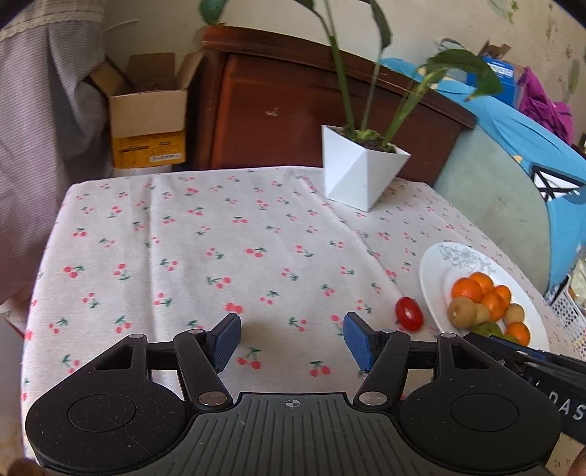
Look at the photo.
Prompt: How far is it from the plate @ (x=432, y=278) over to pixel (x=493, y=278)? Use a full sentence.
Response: The vector from the plate @ (x=432, y=278) to pixel (x=493, y=278) has a length of 0.124 m.

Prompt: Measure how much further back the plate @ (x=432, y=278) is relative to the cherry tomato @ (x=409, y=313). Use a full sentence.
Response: The additional distance from the camera to the plate @ (x=432, y=278), beyond the cherry tomato @ (x=409, y=313), is 0.043 m.

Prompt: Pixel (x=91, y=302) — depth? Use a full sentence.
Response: Pixel (x=91, y=302) lies at roughly 0.144 m from the camera.

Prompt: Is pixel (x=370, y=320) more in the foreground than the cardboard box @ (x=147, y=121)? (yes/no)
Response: Yes.

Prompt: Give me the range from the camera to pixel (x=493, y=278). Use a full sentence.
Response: Looking through the camera, pixel (x=493, y=278) is about 0.279 m away.

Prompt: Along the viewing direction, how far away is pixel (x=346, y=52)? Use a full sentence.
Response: Pixel (x=346, y=52) lies at roughly 0.249 m from the camera.

